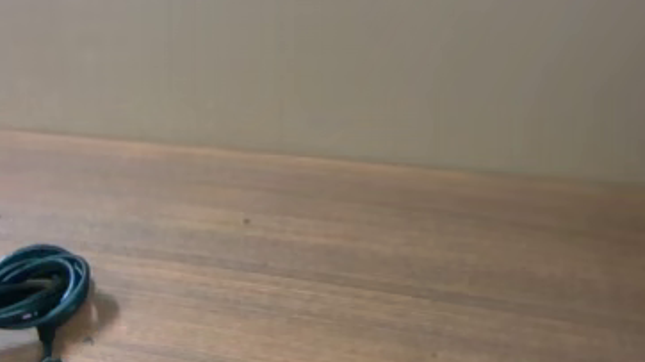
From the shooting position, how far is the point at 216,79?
0.649 meters

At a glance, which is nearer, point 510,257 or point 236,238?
point 510,257

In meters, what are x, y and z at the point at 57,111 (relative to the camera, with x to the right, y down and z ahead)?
(-0.323, -0.085, 0.722)

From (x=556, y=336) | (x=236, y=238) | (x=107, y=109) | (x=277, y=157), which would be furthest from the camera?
(x=107, y=109)

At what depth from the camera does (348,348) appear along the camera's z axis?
0.367 m

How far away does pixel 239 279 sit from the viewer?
44.1cm

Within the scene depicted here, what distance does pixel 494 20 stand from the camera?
54.8cm

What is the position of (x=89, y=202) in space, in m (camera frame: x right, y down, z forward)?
(-0.221, 0.021, 0.561)

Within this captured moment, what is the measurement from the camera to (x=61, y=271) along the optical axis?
0.411 metres

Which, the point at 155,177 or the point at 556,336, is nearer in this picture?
the point at 556,336

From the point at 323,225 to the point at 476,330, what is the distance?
0.583ft

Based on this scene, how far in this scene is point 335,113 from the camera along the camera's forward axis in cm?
62.9

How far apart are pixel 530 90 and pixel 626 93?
0.090 m

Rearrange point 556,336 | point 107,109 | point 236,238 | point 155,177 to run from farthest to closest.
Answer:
1. point 107,109
2. point 155,177
3. point 236,238
4. point 556,336

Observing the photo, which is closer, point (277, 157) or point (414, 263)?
point (414, 263)

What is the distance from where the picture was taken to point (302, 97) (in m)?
0.631

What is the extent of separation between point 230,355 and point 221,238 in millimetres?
148

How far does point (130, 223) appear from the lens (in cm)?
52.3

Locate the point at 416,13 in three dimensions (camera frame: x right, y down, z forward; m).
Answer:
(0.092, -0.164, 0.564)

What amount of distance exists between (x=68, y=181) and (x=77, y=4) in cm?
20.3

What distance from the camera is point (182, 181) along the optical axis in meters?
0.599

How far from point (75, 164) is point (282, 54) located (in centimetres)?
25.6

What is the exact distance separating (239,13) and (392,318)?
0.371 meters
